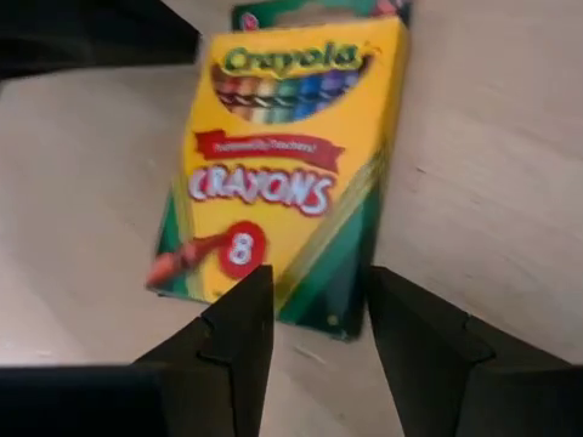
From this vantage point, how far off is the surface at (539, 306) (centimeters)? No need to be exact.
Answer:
Its depth is about 10 cm.
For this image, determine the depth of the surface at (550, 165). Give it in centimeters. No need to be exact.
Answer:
It's about 11 cm away.
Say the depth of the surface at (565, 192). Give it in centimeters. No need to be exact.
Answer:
Around 10 cm.
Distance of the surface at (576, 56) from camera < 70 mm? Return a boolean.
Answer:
False
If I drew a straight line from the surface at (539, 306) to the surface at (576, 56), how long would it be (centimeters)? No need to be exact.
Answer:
My estimate is 7 cm.
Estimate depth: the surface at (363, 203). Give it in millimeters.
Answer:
Estimated at 111 mm.
